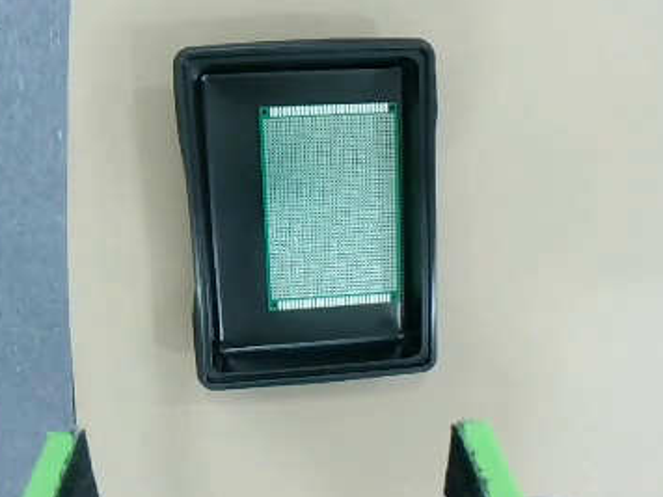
Prompt: Camera-to-green board at column 330, row 157 range, in centimeters?
Response: around 38.1 cm

Prompt: How long is the green board at column 330, row 157 in reality, in centimeters?
Response: around 11.9 cm

Prompt: width of the green board at column 330, row 157, in centimeters?
Response: around 8.0 cm

Prompt: How far into the scene is the black tray at column 252, row 343, counting from the camera, in centimeters?
Response: around 40.0 cm

Prompt: What would a ruler say the black tray at column 252, row 343 is, lengthwise, in centimeters?
Response: around 18.9 cm

